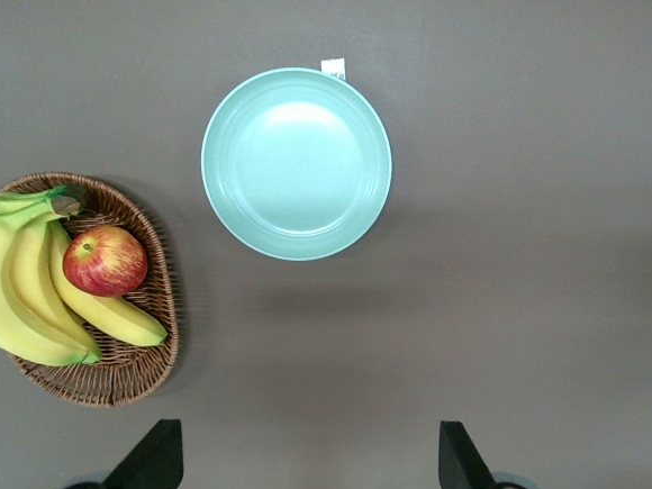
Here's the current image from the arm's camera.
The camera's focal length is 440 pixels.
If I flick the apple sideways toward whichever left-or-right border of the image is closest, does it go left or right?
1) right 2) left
2) left

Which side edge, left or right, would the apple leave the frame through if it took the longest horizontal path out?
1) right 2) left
1) right

